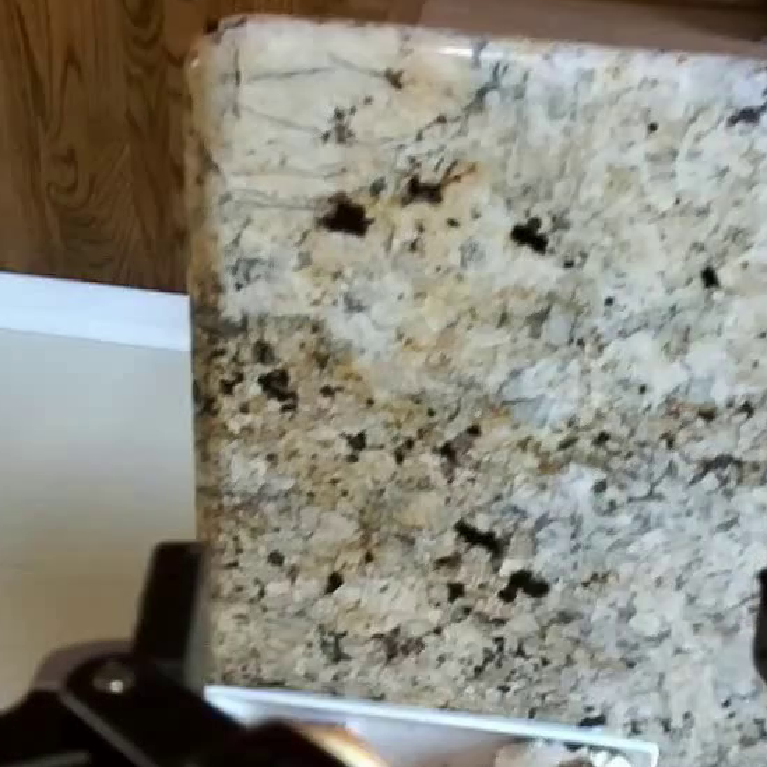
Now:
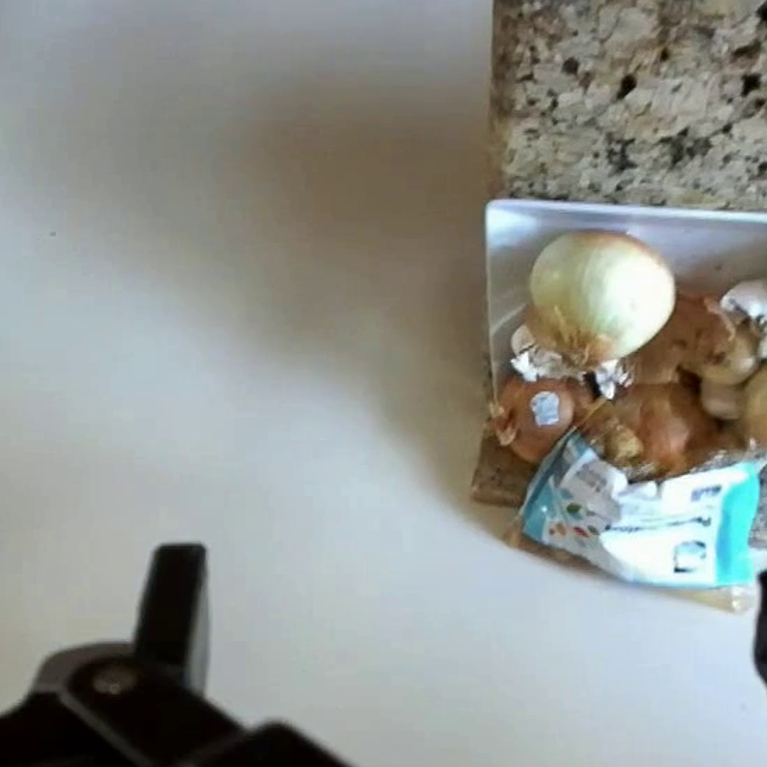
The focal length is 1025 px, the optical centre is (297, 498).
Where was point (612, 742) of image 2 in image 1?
out of view
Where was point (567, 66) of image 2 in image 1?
[272, 558]
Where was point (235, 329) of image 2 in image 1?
out of view
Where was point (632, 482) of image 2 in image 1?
out of view
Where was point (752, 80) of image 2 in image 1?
[457, 588]
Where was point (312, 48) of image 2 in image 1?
[65, 486]
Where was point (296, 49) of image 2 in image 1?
[49, 486]
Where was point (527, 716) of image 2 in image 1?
out of view
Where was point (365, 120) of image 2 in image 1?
[110, 562]
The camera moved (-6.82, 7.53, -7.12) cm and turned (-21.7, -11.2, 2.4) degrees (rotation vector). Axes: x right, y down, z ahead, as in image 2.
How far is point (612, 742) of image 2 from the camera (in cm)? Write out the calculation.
Match in image 1: out of view, so can't triangulate
Depth by eye: about 79.0 cm
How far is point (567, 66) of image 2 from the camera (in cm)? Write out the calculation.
Match in image 1: (272, 558)
Lens distortion: small
With the camera's turn undone = (272, 558) rotated by (21.7, 11.2, -2.4) degrees = (475, 151)
Shift in x = 475 - 567 = -92 px
Pixels from centre = 475 - 297 = 178 px
Depth = (focal length * move right - pixels from centre * move ahead) / shift = (1025 * (-6.82) - 178 * (-7.12)) / (-92) = (-6990.5 - (-1267.36)) / (-92) = -5723.14 / (-92) = 62.2 cm
